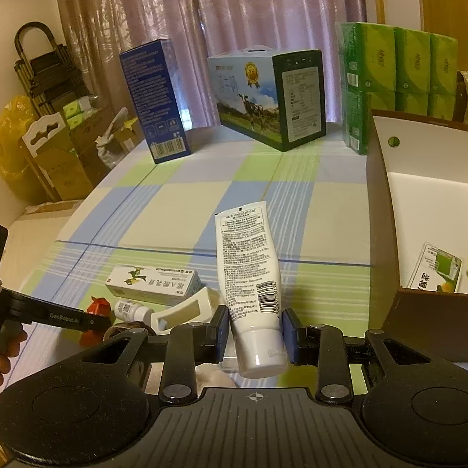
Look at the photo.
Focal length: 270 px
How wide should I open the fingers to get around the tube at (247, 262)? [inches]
1.3 inches
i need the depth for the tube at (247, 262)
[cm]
16.6 centimetres
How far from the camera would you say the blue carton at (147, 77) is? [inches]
17.0 inches
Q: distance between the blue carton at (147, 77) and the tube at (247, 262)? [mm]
493 millimetres
